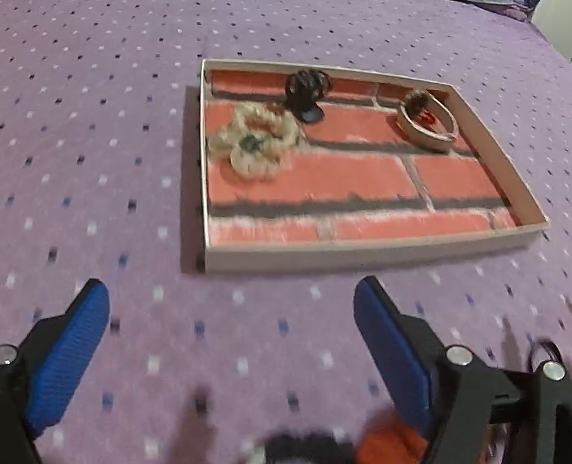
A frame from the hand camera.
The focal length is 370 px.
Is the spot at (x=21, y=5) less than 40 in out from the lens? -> yes
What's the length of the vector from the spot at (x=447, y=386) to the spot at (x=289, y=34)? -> roughly 21.5 in
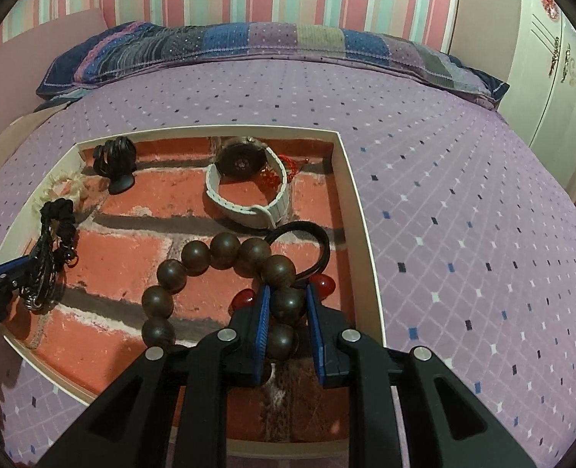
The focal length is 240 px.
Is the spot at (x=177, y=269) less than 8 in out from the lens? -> yes
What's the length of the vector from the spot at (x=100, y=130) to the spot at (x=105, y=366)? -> roughly 16.1 in
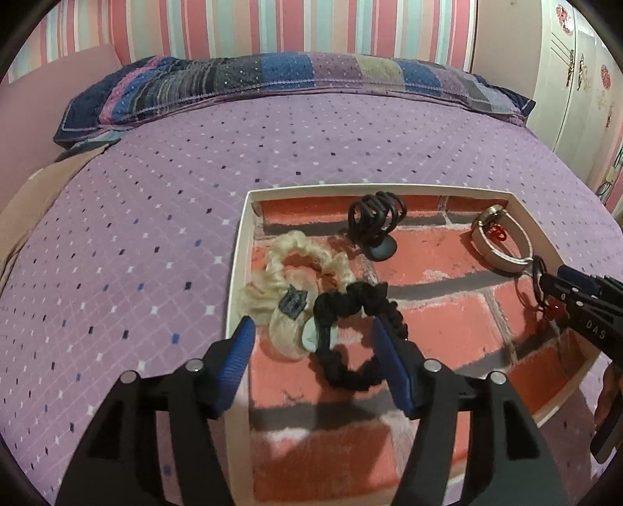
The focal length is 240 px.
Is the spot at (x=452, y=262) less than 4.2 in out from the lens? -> no
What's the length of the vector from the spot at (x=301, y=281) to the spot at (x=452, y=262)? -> roughly 5.7 in
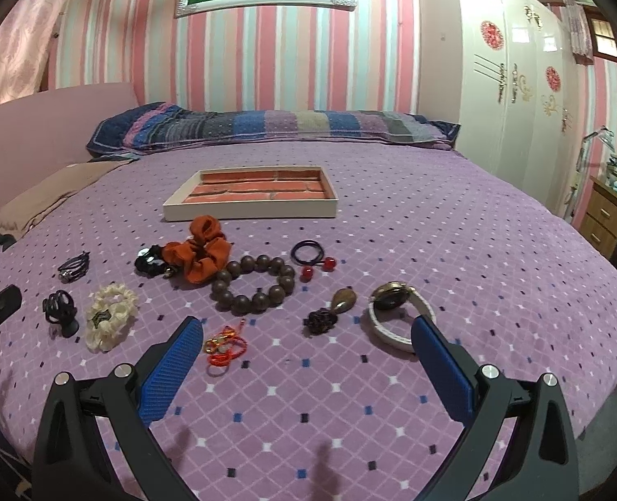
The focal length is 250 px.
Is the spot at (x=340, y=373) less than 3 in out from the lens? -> no
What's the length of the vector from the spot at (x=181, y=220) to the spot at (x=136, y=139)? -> roughly 44.8 in
